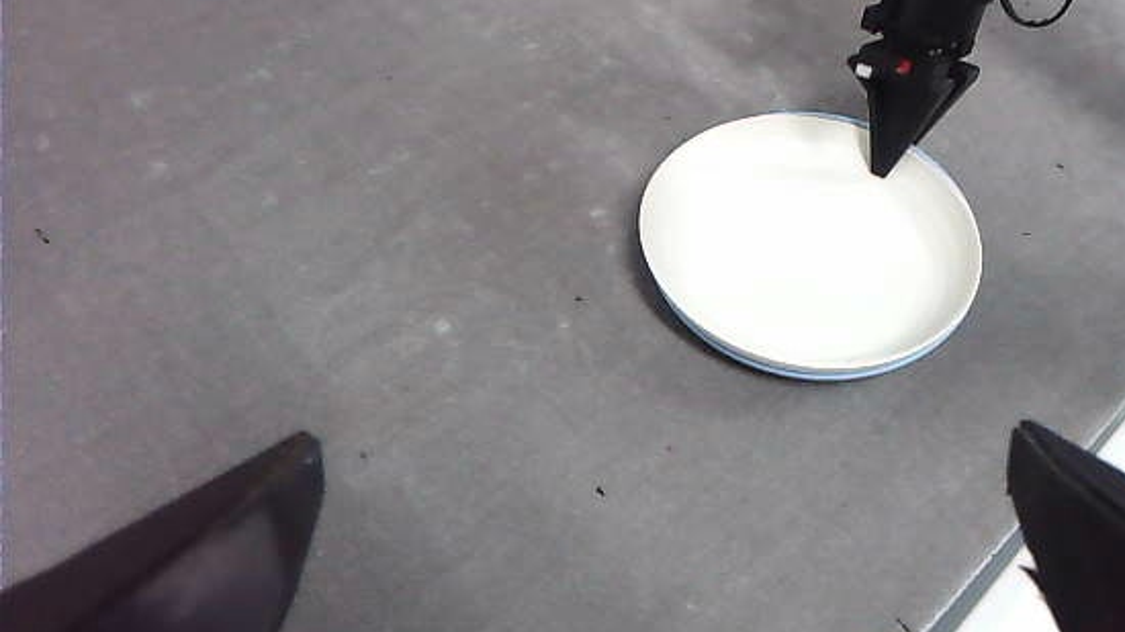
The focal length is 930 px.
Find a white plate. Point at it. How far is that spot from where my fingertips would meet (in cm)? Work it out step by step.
Where the fingertips would meet: at (677, 453), depth ~ 12.3 cm
White plate: at (815, 268), depth ~ 56.1 cm
Forward = object depth - fingertip depth = 56.1 - 12.3 = 43.8 cm
Right of the fingertips ~ 8.7 cm
Down from the fingertips ~ -0.6 cm
Total distance = sqrt(forward**2 + right**2 + down**2) = sqrt(43.8**2 + 8.7**2 + (-0.6)**2) = 44.7 cm
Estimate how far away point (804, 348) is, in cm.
52.4
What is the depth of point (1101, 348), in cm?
54.6
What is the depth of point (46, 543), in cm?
44.3
